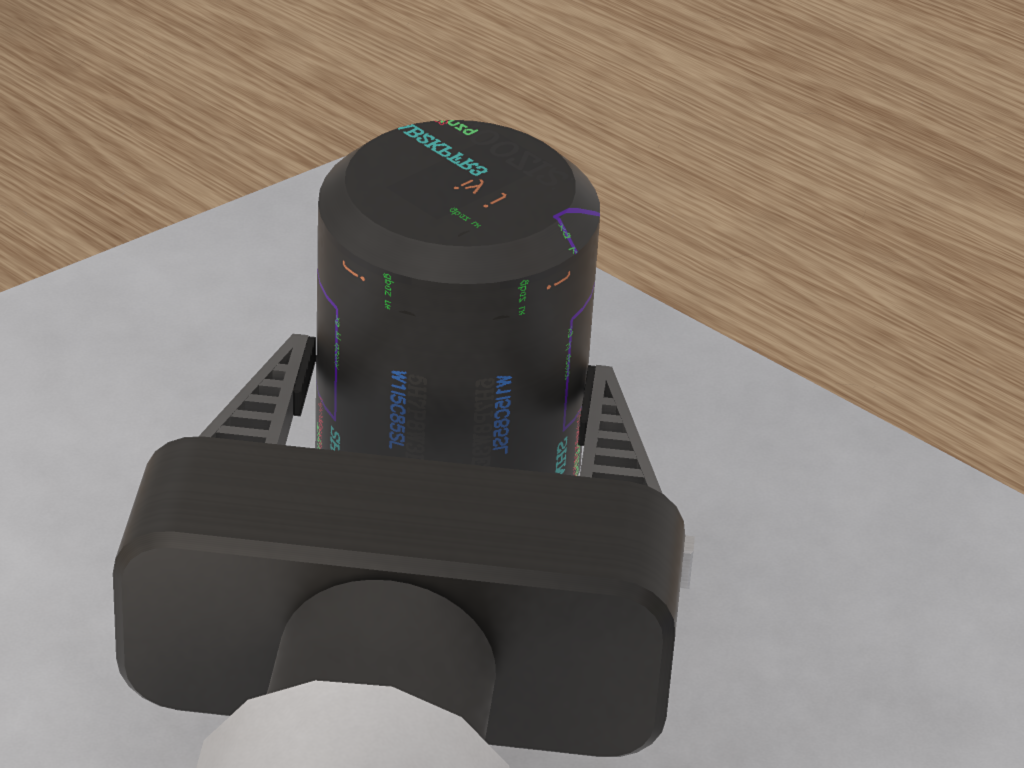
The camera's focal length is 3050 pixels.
farther from camera: pixel [59, 203] than the jar located at [455, 298]?
A) Yes
B) No
A
Say how far pixel [366, 188] is from the jar located at [455, 298].
A) 3.6 centimetres
B) 6.4 centimetres
A
Is pixel [596, 517] or is pixel [87, 91] the farther one from the camera?
A) pixel [596, 517]
B) pixel [87, 91]
B
